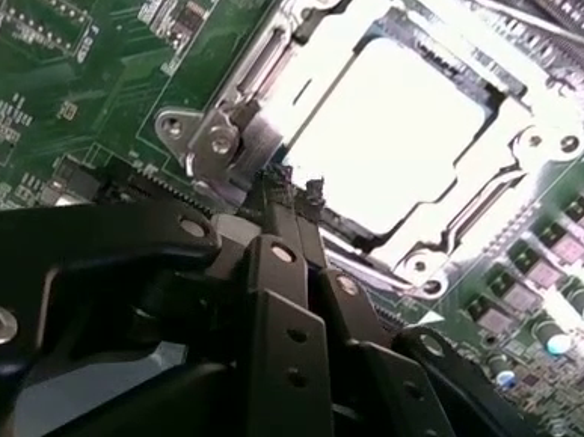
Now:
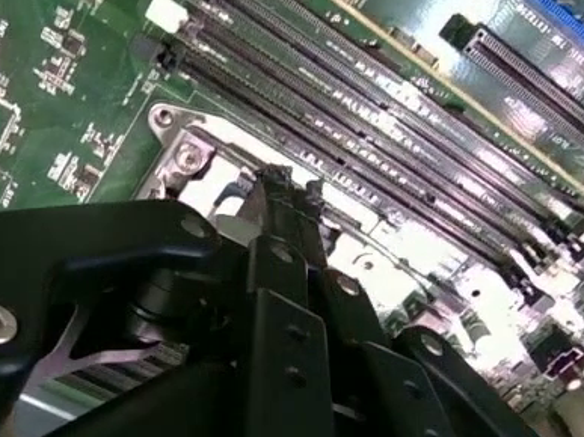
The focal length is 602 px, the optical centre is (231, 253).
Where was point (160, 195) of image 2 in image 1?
[284, 38]
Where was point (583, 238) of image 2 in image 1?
out of view
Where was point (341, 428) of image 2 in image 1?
on the gripper
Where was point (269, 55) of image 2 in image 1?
out of view
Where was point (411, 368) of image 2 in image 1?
on the gripper
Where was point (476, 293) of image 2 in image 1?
out of view
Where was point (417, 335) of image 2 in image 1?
on the gripper
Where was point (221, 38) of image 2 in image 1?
out of view
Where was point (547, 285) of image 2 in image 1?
out of view
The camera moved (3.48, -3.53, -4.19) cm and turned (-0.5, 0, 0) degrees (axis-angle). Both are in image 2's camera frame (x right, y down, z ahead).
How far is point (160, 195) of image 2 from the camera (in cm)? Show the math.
Same point in image 1: (284, 38)
Lens distortion: small
With the camera's turn undone = (284, 38) rotated by (0.5, 0, 0) degrees = (284, 32)
Parallax in y = 32 - 195 = -163 px
Pixels from centre = 32 - 253 = -221 px
Depth = (focal length * move down - pixels from centre * move ahead) / parallax = (602 * (-3.53) - (-221) * (-4.19)) / (-163) = (-2125.06 - 925.99) / (-163) = -3051.05 / (-163) = 18.7 cm
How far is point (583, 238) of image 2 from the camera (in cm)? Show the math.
Same point in image 1: out of view, so can't triangulate
Depth ~ 18.8 cm
